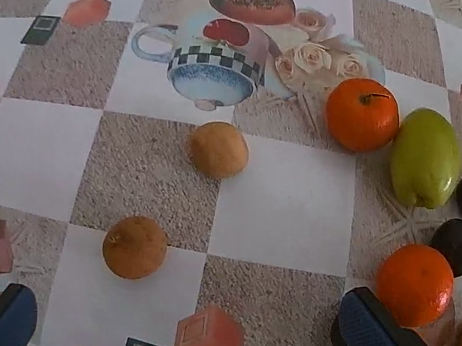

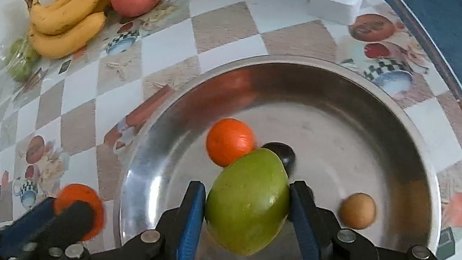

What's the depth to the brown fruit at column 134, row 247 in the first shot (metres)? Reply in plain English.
About 0.141 metres from the camera.
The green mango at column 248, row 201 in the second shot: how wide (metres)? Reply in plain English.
It measures about 0.037 metres.
